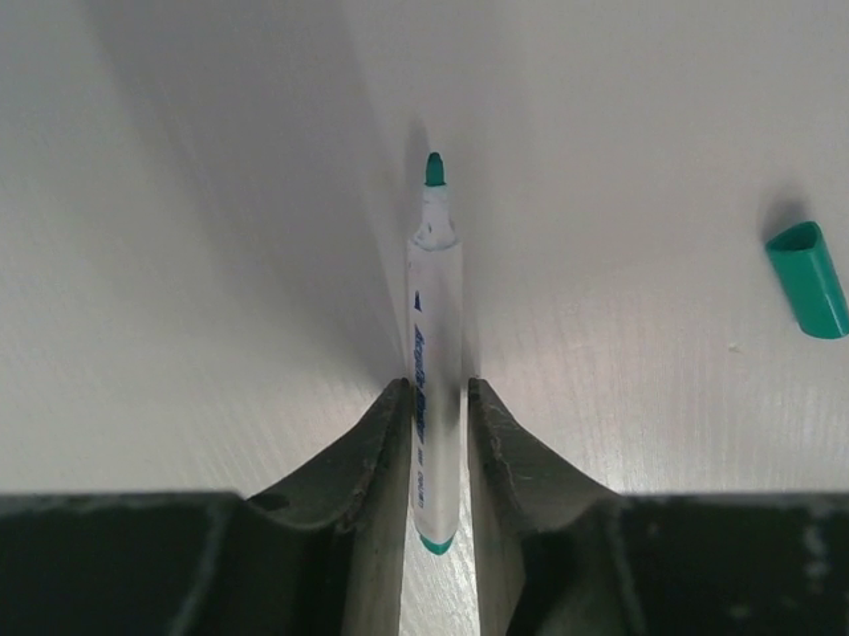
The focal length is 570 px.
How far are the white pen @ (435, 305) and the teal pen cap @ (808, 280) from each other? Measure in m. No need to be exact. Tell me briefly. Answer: Around 0.09 meters.
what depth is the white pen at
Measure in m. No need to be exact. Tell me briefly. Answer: About 0.13 meters.
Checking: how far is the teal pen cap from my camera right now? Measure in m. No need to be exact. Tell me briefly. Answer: Approximately 0.14 meters.
